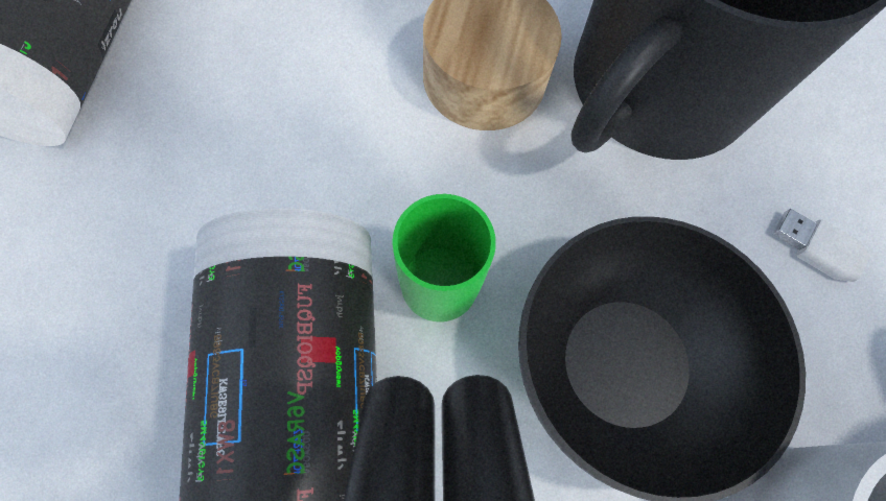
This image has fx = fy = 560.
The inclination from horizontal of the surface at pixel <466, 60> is 0°.
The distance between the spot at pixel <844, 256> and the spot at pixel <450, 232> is 6.1 in.
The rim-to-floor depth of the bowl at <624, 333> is 1.3 in.
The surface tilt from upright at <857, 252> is 83°.
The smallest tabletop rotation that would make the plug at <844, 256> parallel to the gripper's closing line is 36°.
